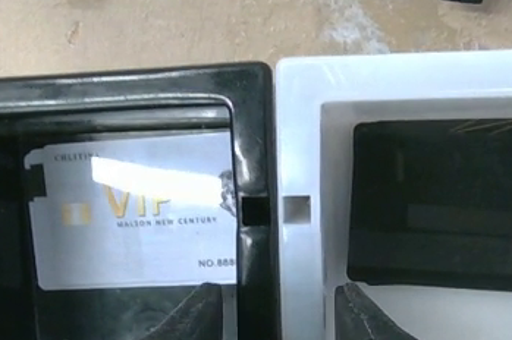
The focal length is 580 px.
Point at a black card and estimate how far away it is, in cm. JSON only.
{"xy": [467, 204], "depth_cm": 19.6}
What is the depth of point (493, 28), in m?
0.198
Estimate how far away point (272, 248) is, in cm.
13.9
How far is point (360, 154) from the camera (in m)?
0.202
